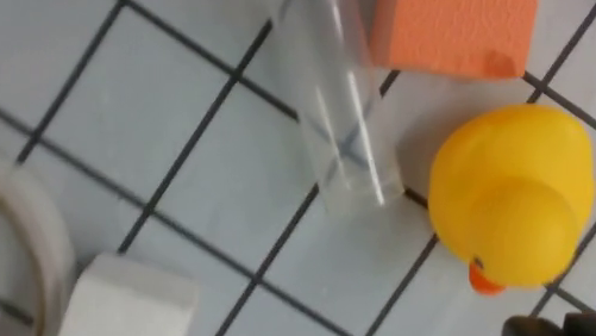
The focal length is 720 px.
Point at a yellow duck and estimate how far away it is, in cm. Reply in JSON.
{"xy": [512, 192], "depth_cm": 18.1}
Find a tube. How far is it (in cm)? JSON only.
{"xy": [331, 72], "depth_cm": 22.1}
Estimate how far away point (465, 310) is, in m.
0.226
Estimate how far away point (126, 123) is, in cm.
22.0
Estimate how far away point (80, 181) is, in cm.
21.9
